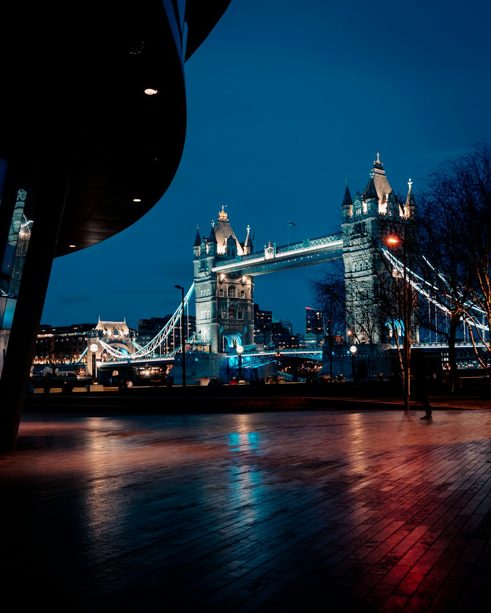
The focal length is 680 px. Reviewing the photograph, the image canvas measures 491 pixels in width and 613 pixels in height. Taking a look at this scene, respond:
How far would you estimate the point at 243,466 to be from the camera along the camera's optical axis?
371 inches

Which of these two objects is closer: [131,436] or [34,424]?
[131,436]

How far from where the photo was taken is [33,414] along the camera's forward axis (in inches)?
942

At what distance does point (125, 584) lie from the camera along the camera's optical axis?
4348mm

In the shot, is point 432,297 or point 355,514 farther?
point 432,297

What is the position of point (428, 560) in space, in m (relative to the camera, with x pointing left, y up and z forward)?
(-1.28, -1.77, 4.73)

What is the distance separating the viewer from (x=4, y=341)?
1644cm

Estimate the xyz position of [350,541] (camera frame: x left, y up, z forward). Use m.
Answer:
(-0.82, -1.83, 5.29)

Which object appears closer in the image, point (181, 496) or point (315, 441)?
point (181, 496)

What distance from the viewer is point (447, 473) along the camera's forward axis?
8.34m

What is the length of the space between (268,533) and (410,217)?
1321 inches

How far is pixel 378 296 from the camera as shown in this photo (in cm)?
3347

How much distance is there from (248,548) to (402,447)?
20.8 ft

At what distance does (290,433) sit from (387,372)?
59105 millimetres

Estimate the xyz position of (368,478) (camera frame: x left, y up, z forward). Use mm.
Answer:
(-1475, -2064, 8156)

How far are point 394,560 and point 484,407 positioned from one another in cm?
1801

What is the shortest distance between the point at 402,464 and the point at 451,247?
20750 millimetres

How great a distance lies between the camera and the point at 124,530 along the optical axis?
19.3 feet

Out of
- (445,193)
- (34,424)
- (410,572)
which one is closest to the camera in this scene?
(410,572)

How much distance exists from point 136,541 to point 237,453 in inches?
212

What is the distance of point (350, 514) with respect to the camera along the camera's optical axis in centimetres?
623

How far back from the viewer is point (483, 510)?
6340 mm

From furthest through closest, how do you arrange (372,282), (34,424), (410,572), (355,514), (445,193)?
(372,282) → (445,193) → (34,424) → (355,514) → (410,572)
